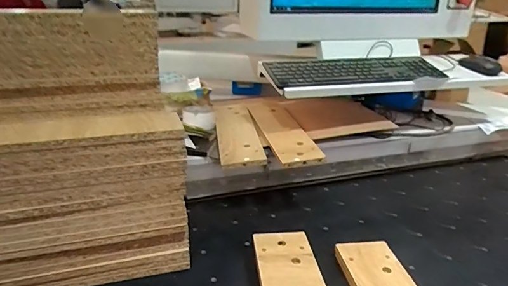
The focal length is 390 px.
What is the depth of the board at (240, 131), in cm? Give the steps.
Opposite edges: (240, 104), (240, 164)
Physical span ≈ 14.2 cm
Apparent span = 164 - 104 = 60 px
Depth = focal length * physical span / apparent span = 390 * 14.2 / 60 = 92.3 cm
